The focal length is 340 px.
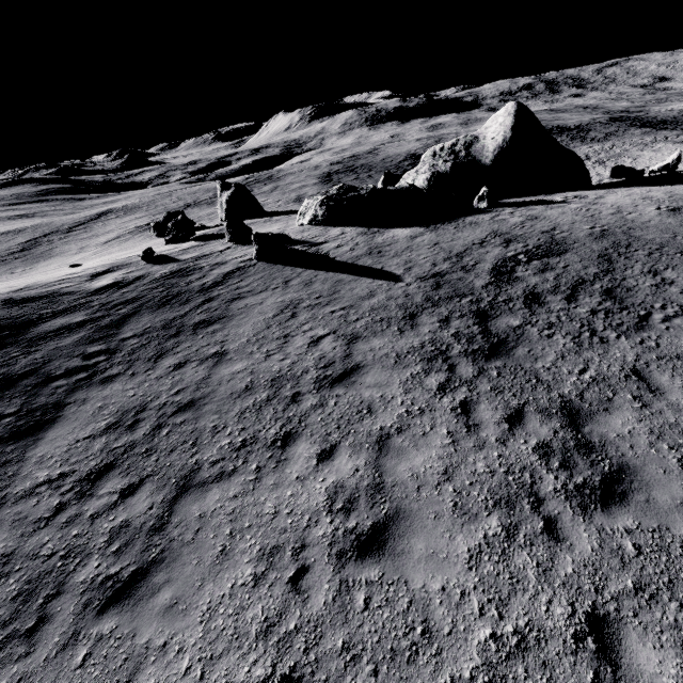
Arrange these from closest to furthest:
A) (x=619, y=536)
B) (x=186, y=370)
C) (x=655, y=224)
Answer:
(x=619, y=536)
(x=186, y=370)
(x=655, y=224)

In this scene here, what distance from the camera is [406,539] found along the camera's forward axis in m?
5.66

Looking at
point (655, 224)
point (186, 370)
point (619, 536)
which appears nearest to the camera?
point (619, 536)

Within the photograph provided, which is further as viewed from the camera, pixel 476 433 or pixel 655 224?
pixel 655 224

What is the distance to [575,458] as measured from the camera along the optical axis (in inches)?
253

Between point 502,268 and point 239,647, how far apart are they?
13.4 meters

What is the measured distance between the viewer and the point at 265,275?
49.9 ft

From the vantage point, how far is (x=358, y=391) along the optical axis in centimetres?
865

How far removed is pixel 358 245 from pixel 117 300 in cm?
1116

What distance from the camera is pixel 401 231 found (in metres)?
18.8

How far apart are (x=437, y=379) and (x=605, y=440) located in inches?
138

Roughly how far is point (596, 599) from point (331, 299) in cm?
1027

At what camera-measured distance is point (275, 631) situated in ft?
16.0

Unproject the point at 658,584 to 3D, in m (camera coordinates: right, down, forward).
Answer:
(4.39, 3.36, 4.73)

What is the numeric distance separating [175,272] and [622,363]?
17696 mm

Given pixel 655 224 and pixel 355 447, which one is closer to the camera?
pixel 355 447

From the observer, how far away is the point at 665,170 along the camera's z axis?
2669cm

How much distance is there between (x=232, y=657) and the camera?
4.70 meters

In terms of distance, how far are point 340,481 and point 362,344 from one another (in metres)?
4.48

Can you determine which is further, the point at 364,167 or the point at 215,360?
the point at 364,167

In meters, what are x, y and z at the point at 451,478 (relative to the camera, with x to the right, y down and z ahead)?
(2.08, 2.59, 6.44)

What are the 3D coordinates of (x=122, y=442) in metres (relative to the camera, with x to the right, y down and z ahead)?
(-5.26, 2.42, 8.19)

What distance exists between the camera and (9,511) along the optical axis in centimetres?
703
